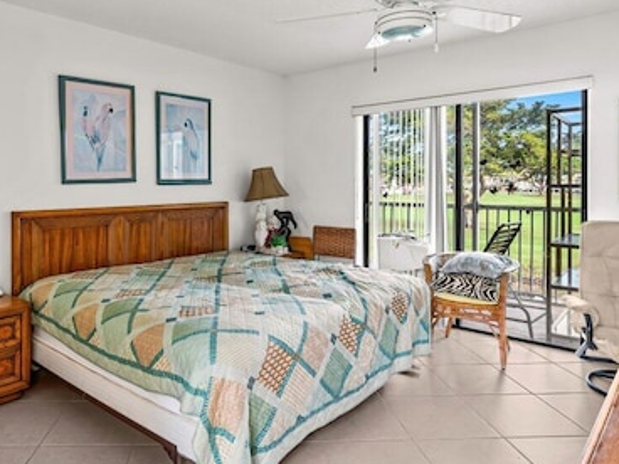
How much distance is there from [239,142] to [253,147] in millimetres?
208

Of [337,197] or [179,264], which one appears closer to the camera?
[179,264]

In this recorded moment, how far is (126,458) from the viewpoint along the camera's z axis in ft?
7.58

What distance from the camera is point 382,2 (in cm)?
215

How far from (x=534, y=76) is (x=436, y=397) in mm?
2541

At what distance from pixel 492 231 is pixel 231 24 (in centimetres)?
297

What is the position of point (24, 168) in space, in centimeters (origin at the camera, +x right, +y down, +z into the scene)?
(-198, -43, 297)

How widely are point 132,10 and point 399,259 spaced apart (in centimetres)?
310

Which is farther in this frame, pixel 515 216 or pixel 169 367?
pixel 515 216

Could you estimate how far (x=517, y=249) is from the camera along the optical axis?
4.69 metres

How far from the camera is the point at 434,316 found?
3.89 meters

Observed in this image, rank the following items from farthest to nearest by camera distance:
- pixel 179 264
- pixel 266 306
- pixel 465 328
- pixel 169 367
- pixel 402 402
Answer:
pixel 465 328, pixel 179 264, pixel 402 402, pixel 266 306, pixel 169 367

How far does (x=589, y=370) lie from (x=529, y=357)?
0.36m

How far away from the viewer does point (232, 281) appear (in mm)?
3102

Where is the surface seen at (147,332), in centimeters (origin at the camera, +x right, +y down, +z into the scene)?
(-77, 47, 219)

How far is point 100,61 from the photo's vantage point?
337 cm

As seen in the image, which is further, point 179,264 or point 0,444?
point 179,264

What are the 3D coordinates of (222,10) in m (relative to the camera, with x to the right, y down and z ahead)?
(-0.61, -1.55, 3.11)

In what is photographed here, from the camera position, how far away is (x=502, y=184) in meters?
4.56

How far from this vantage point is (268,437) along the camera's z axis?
2079 millimetres

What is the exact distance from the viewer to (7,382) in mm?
2611

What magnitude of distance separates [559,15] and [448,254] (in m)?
1.94

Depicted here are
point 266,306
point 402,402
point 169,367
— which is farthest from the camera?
point 402,402
